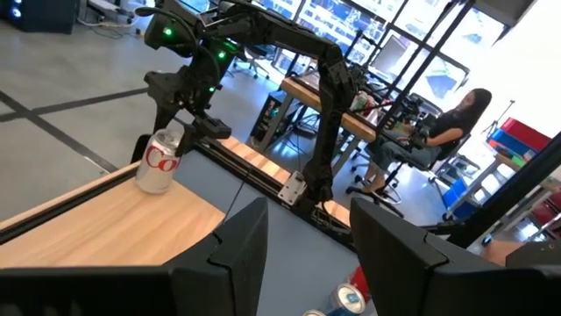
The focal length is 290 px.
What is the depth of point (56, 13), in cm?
284.2
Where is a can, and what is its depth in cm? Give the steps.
Position in the image: (160, 161)
Edge pixels: (148, 192), (171, 130)
Size in pixels = √((171 - 148)² + (192 - 130)²) = 66 px
Physical size ≈ 13.2 cm
Distance from the camera = focal length · physical size / size in pixels = 290 · 13.2 / 66 = 58.0 cm
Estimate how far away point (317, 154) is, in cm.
72.1
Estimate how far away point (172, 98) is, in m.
0.478
